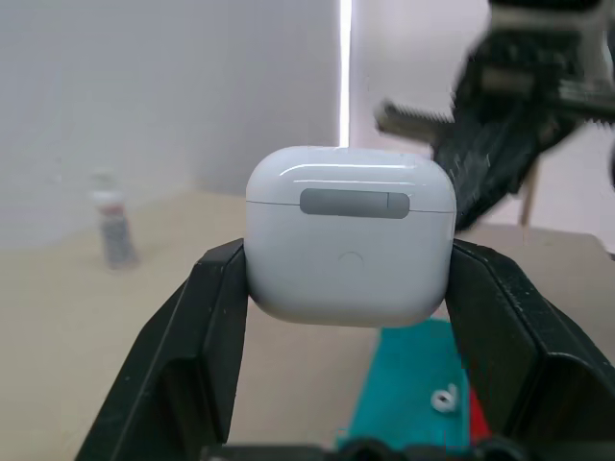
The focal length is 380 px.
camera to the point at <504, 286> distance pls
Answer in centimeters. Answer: About 7.1 centimeters.
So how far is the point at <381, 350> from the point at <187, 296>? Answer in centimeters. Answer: About 27.1 centimeters.
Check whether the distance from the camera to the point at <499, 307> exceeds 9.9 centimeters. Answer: Nope.
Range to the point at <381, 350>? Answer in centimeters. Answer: About 31.5 centimeters.
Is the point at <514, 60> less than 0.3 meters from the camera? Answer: Yep.
